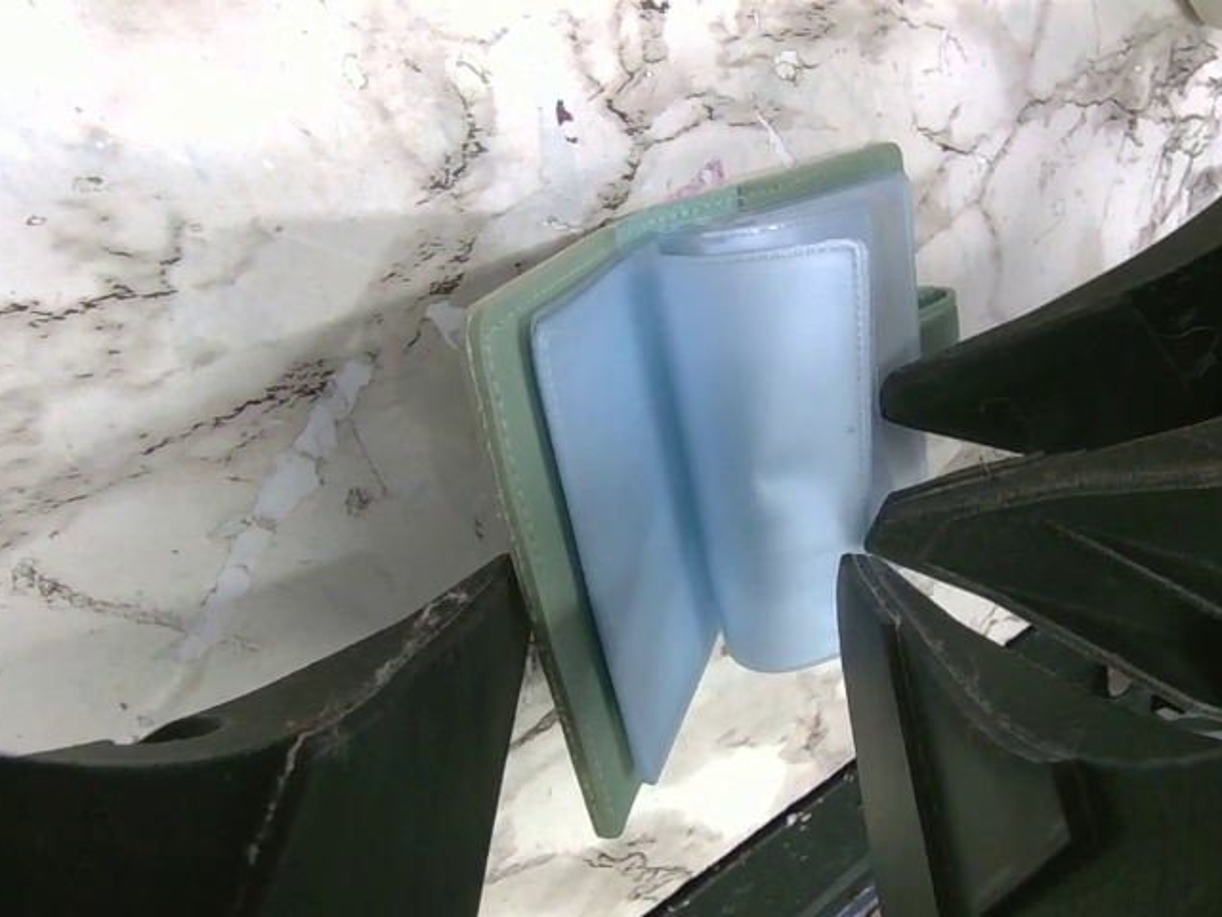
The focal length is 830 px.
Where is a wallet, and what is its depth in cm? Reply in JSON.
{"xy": [682, 354], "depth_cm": 15.8}
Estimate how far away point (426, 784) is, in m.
0.091
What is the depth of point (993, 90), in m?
0.242
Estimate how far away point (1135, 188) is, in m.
0.307
